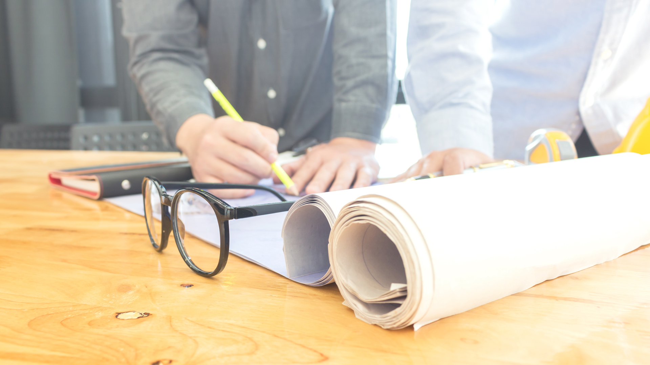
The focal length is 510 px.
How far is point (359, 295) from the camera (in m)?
0.289
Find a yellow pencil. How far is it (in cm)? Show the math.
Pixel: (238, 119)
Edges: (206, 78), (297, 195)
Size in pixels = sqrt((297 - 206)^2 + (195 - 78)^2) = 148 px
Real size: about 17.7 cm
Distance = focal length * real size / size in pixels = 510 * 17.7 / 148 = 61.0 cm
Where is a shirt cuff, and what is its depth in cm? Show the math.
Pixel: (455, 130)
Edges: (417, 129), (491, 132)
Size in pixels = sqrt((491 - 417)^2 + (132 - 129)^2) = 74 px
Real size: about 9.9 cm
Distance = focal length * real size / size in pixels = 510 * 9.9 / 74 = 68.2 cm
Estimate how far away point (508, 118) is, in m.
0.874
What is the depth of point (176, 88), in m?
0.768
